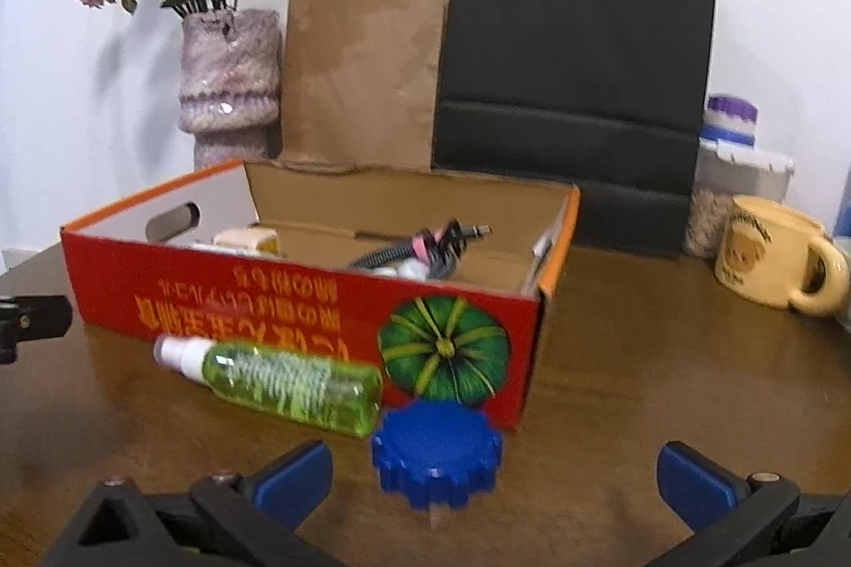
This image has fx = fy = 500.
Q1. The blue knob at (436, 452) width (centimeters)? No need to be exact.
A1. Somewhere near 5 centimeters.

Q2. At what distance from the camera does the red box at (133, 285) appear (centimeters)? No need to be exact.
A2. Somewhere near 24 centimeters.

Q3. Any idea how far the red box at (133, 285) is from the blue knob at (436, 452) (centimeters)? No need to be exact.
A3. About 21 centimeters apart.

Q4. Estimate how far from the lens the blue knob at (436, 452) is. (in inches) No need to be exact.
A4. Around 8 inches.

